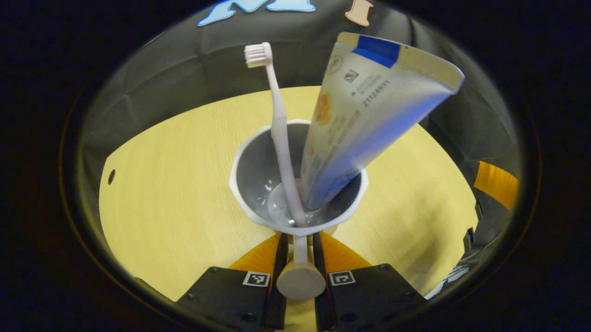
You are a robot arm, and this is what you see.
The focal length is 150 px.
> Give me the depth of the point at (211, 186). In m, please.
0.211 meters
